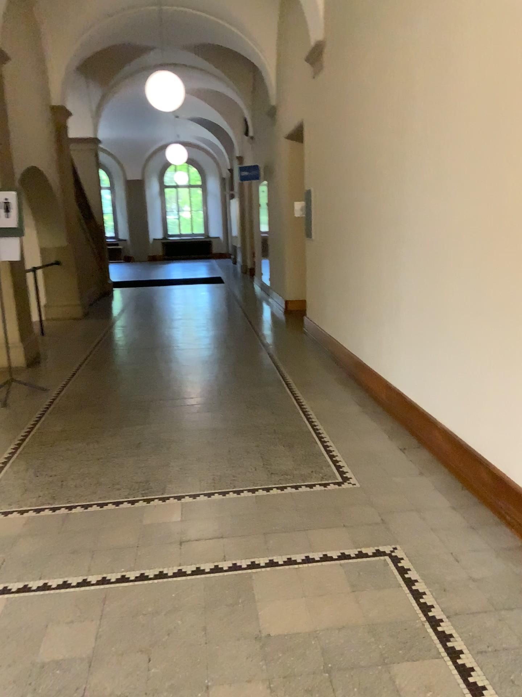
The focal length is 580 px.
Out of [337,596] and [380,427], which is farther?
[380,427]

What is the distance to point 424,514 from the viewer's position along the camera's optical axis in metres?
2.90

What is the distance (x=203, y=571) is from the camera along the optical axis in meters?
2.50

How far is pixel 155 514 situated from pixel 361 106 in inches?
146

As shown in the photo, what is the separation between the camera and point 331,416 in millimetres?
4414

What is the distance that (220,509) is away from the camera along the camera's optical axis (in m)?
3.04

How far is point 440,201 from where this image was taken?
3432 mm

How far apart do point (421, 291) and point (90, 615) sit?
2704mm

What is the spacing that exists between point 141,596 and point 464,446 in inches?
75.7

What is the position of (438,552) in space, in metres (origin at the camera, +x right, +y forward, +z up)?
(0.79, 2.56, -0.94)

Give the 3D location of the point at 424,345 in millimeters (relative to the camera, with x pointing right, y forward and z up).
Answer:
(1083, 3816, -33)

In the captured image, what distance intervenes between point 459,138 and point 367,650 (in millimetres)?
2553

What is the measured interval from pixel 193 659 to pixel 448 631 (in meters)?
0.92

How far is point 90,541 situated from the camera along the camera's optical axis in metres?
2.77

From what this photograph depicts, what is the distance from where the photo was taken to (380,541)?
268 centimetres

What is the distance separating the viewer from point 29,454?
3.84 meters

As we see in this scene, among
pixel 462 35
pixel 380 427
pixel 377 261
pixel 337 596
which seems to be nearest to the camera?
pixel 337 596

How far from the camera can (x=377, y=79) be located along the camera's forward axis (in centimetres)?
444

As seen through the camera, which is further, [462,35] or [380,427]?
[380,427]

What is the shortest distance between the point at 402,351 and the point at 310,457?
1.13 m

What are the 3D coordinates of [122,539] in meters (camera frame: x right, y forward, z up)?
(-0.66, 2.78, -0.95)

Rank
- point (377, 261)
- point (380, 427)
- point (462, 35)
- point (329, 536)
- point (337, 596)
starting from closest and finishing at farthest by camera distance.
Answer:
point (337, 596), point (329, 536), point (462, 35), point (380, 427), point (377, 261)
